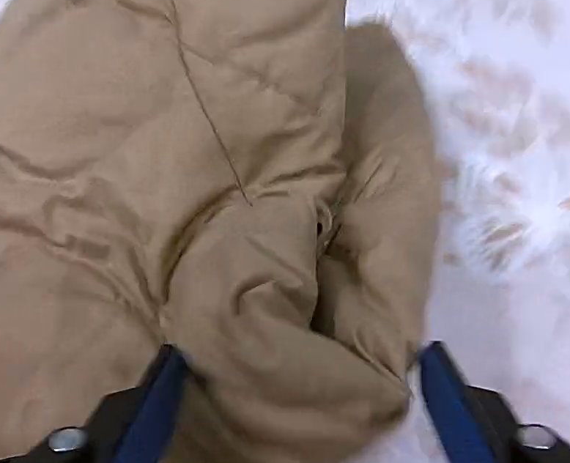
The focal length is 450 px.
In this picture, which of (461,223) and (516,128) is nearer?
(461,223)

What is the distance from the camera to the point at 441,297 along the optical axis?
0.711ft

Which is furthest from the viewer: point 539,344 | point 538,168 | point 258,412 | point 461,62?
point 461,62

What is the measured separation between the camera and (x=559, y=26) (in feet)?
1.073

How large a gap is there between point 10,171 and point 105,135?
52mm

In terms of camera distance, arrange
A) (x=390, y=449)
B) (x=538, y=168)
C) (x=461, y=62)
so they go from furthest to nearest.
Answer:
1. (x=461, y=62)
2. (x=538, y=168)
3. (x=390, y=449)

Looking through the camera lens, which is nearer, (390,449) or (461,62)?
(390,449)

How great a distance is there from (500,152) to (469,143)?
0.82 inches

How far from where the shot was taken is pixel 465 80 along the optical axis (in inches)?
11.86

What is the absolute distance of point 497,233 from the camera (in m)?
0.229

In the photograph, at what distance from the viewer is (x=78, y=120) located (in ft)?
0.539

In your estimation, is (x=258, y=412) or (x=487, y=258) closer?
(x=258, y=412)

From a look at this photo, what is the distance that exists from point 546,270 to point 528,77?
0.169 metres

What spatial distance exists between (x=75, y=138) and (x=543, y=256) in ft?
0.772

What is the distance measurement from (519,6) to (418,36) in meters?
0.124

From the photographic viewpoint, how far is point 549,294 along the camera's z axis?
20.4cm

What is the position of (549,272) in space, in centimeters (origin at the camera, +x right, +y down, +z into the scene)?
(14.1, 2.2, 21.0)

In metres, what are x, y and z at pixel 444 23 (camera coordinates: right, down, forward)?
(0.138, -0.183, 0.347)

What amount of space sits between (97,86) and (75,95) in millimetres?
10

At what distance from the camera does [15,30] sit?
19.2 centimetres

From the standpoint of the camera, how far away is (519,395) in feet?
0.592

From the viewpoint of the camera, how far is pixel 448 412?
9.0cm

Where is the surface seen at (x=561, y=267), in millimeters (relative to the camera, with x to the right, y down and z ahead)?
(149, 20, 210)
